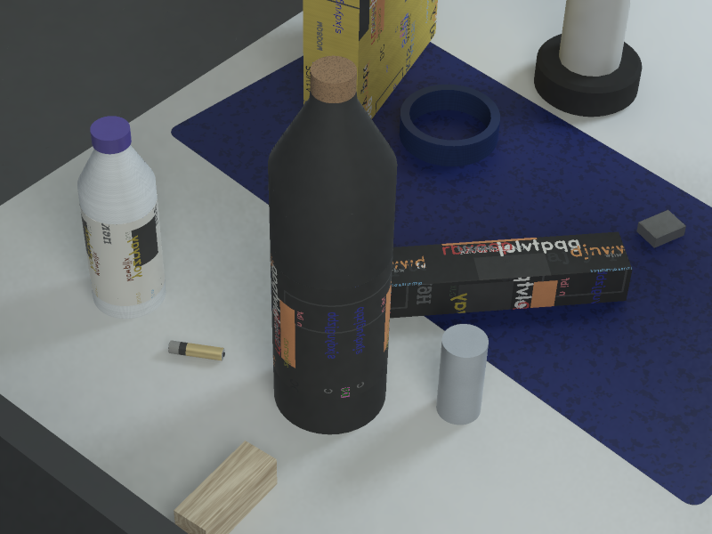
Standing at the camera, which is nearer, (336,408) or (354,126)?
(354,126)

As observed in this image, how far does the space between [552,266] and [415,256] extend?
0.369 ft

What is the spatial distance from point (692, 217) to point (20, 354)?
0.594m

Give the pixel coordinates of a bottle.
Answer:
(121,223)

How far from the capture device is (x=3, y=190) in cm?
253.3

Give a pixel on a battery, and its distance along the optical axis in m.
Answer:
[196, 350], 1.210 m

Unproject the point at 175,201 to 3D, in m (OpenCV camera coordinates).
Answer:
(-0.160, -0.058, 1.353)

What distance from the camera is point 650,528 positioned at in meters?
1.103

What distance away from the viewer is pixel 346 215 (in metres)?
1.008

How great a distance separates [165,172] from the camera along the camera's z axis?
1382 millimetres

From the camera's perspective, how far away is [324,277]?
104.6cm

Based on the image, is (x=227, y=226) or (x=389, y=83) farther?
(x=389, y=83)

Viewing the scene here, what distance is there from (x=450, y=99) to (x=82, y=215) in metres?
0.415

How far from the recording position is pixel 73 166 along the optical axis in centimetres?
138.5

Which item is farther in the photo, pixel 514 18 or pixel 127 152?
pixel 514 18

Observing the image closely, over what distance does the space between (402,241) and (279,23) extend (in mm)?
1649

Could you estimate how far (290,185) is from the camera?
1.007m

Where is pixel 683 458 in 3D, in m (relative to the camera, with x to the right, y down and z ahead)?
(0.248, 0.145, 1.151)

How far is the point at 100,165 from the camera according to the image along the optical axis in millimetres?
1155
